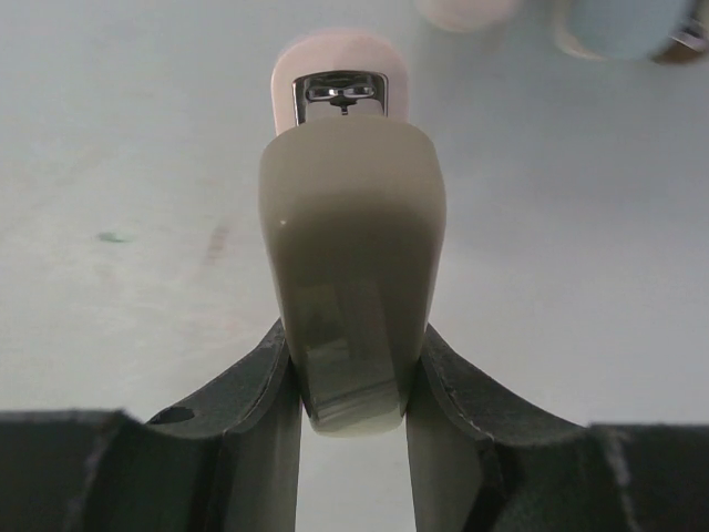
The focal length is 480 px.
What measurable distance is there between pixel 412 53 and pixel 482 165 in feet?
0.164

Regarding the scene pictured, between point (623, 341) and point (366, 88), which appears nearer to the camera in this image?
point (366, 88)

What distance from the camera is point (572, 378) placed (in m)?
0.218

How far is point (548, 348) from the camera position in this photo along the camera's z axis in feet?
0.700

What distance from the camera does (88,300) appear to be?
221mm

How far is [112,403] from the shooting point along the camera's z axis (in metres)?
0.240

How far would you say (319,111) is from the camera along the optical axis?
0.322 feet

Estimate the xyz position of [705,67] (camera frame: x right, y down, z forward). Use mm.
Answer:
(127, -72, 170)

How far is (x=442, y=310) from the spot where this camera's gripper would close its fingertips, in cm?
7.2

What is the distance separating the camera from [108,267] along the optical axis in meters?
0.214

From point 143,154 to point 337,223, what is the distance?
0.523 ft

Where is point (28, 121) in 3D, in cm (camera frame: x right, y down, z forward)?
(-13.2, -5.9, 19.4)

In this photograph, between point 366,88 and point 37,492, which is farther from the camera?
point 366,88

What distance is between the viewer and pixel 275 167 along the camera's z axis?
6.7cm

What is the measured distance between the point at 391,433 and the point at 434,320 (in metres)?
0.065

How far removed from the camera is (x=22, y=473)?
1.24 inches

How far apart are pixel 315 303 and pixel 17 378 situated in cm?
23.3

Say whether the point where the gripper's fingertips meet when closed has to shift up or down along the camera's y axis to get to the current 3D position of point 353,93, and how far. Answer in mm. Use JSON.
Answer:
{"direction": "up", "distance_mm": 52}

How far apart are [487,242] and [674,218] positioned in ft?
0.245

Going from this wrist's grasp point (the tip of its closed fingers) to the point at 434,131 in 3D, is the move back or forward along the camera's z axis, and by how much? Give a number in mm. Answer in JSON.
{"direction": "forward", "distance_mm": 35}

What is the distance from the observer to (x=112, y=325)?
0.224 metres

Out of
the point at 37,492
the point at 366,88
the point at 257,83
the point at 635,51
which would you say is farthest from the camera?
the point at 257,83

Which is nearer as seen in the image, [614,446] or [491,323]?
[614,446]

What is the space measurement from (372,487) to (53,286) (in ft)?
0.601

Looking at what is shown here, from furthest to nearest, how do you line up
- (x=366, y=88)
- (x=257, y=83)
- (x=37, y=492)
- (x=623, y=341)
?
(x=623, y=341) → (x=257, y=83) → (x=366, y=88) → (x=37, y=492)

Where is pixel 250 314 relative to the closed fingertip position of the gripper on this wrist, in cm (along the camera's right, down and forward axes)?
(-4.8, 0.5, 6.8)

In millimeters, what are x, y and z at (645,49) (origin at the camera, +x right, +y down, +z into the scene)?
(86, -64, 139)
